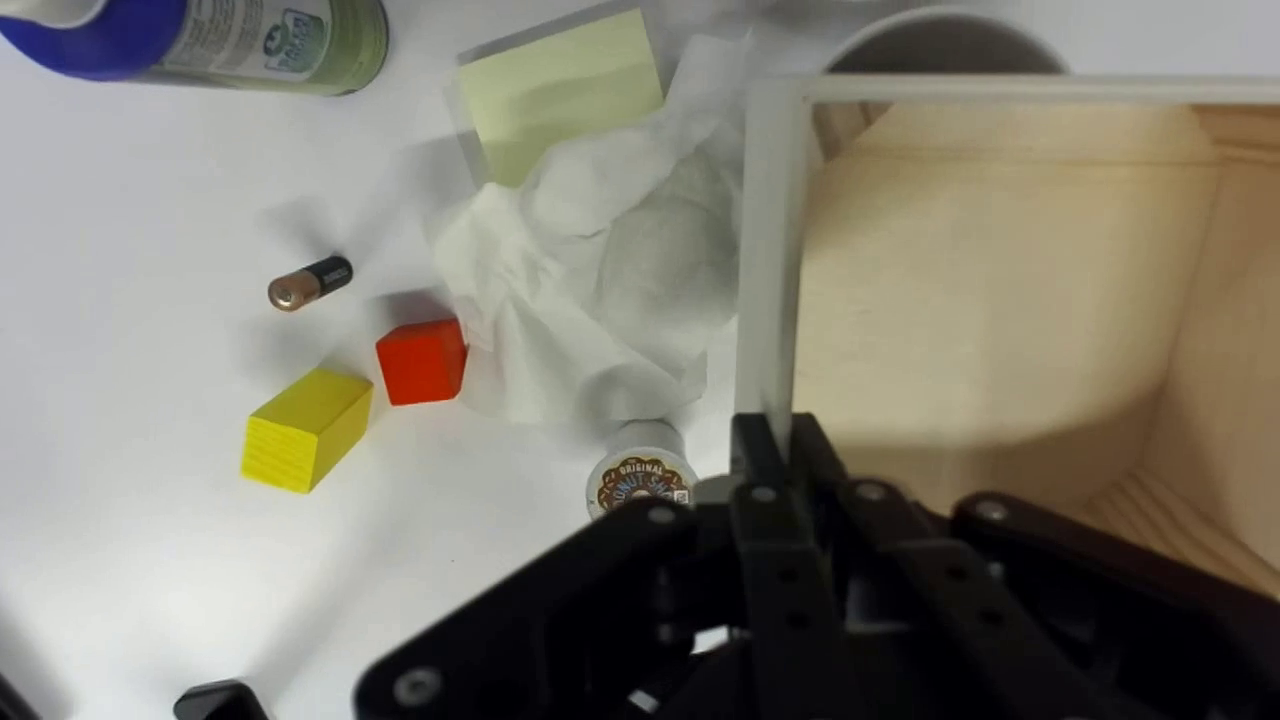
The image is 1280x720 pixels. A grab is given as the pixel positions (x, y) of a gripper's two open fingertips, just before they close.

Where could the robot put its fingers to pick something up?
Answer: [[294, 238], [344, 315]]

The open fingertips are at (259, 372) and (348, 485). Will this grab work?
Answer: Yes

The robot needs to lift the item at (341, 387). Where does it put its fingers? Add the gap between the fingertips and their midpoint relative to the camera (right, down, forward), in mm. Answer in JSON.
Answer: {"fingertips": [[225, 408], [400, 432]], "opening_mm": 74, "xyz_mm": [-141, 23, 312]}

